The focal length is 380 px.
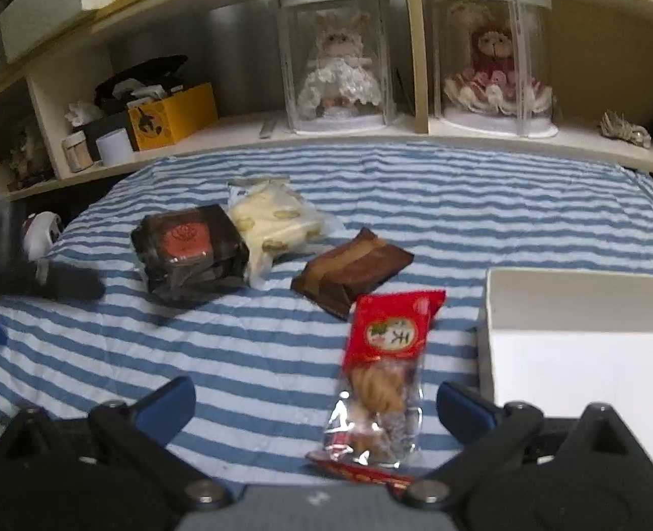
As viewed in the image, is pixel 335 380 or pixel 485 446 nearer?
pixel 485 446

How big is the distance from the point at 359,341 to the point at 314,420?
0.170 ft

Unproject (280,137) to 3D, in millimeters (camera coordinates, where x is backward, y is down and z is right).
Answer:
(-527, -188, -66)

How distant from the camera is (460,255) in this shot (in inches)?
11.50

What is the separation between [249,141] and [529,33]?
43.5 centimetres

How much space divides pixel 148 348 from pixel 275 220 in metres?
0.140

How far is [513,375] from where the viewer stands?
0.670 ft

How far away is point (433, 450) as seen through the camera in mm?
177

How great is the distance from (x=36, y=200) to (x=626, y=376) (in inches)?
42.04

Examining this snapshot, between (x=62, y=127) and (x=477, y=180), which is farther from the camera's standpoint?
(x=62, y=127)

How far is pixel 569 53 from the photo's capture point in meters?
0.531

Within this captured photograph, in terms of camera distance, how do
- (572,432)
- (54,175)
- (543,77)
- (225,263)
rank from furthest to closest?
1. (54,175)
2. (543,77)
3. (225,263)
4. (572,432)

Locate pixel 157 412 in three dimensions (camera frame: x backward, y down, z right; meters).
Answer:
(-0.096, 0.042, -0.050)

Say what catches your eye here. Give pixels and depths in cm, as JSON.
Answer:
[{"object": "wooden shelf", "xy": [419, 129], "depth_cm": 47.1}, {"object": "bed", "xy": [419, 195], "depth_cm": 36.5}, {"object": "yellow box", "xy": [170, 116], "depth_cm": 59.6}]

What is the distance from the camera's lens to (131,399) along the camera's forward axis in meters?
0.207

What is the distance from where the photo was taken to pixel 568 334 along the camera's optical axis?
8.61 inches

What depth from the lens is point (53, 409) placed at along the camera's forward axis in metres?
0.197

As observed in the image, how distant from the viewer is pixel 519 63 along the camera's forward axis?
0.396 meters
